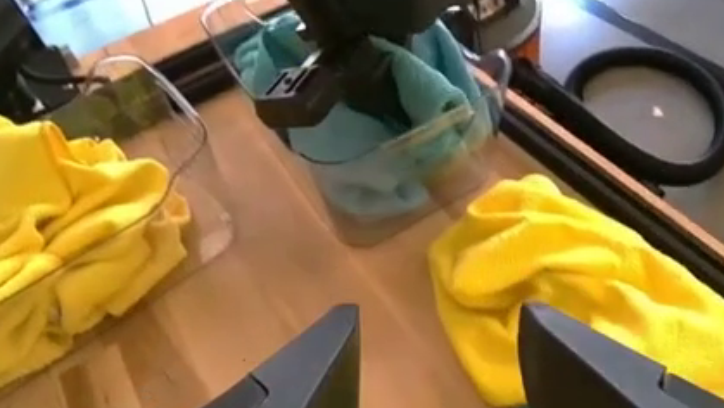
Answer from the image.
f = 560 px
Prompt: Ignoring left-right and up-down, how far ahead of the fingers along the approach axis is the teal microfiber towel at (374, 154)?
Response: 269 mm.

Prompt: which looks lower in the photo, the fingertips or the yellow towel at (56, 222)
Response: The fingertips.

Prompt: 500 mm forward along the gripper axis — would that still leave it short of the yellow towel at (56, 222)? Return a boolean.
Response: False

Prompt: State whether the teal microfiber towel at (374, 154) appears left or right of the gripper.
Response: Left.

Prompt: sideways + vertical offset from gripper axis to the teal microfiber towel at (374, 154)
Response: 24 mm to the left; 28 mm down.

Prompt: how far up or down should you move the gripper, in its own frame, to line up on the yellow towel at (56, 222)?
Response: 79 mm down.

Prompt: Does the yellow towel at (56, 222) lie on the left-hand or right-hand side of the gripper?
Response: Left.

